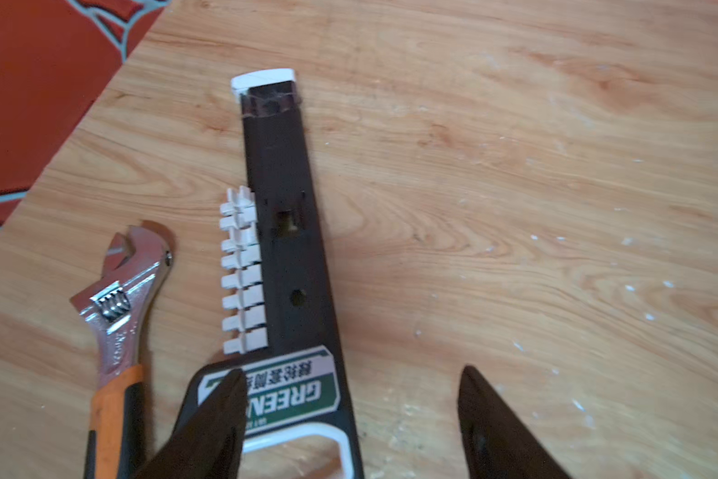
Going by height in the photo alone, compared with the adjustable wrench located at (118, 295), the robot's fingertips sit lower.
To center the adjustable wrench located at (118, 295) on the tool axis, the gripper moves 14 centimetres to the left and 3 centimetres down.
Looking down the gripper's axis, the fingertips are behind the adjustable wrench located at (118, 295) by 8 centimetres.
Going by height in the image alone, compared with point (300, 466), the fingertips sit higher.
